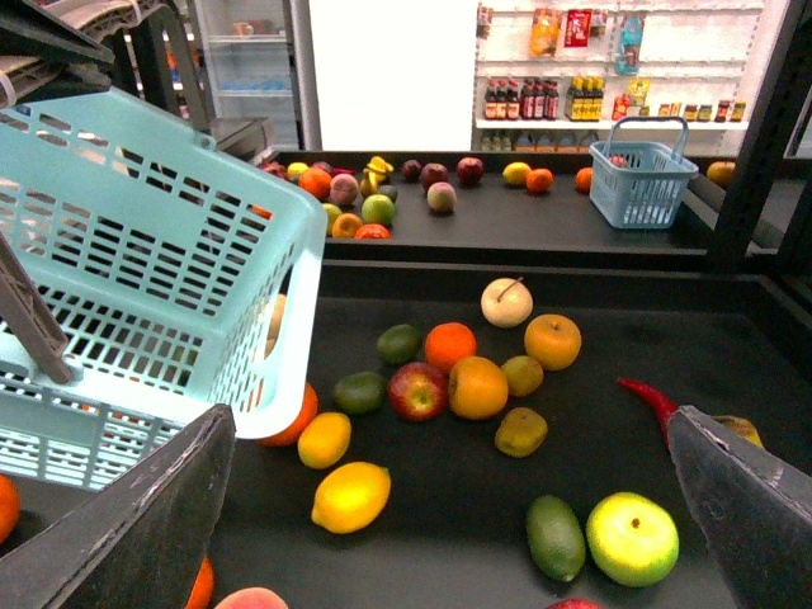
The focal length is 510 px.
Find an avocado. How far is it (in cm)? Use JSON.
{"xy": [555, 537], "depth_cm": 49.7}
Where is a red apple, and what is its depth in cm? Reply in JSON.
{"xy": [418, 390], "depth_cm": 66.4}
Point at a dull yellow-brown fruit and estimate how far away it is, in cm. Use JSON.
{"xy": [520, 433], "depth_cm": 62.5}
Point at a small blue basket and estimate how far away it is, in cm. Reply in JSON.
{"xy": [641, 184], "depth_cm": 123.5}
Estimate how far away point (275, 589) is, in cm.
49.8
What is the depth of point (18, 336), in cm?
24.2
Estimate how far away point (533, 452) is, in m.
0.645
